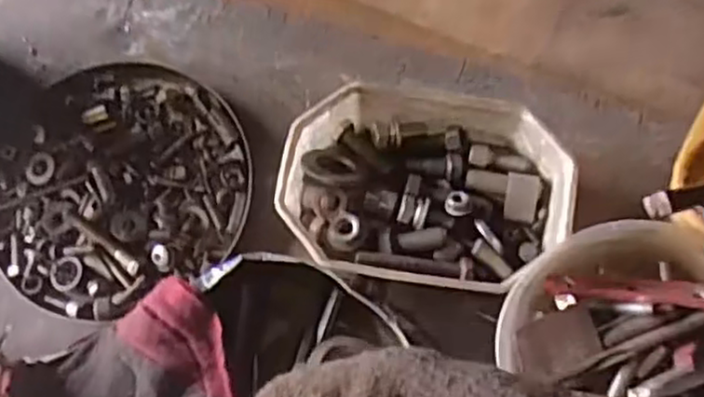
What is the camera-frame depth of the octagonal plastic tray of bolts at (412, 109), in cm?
47.8
